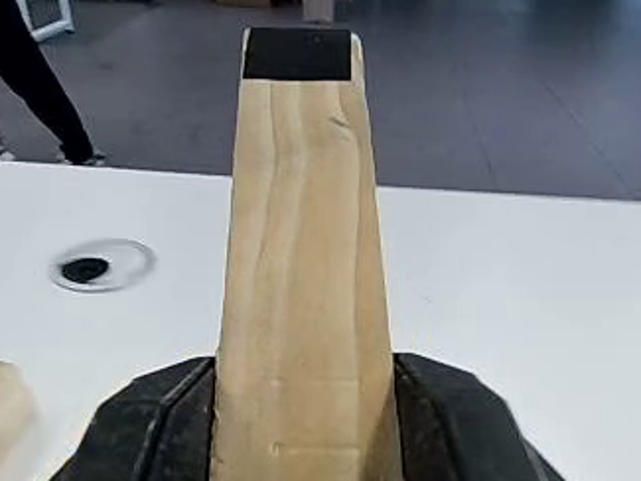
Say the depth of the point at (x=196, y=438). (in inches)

About 3.2in.

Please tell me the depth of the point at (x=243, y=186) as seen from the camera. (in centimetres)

About 12.6cm.

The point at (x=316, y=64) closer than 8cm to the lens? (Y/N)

N.

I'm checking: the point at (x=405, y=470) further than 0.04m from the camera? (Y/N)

Y.

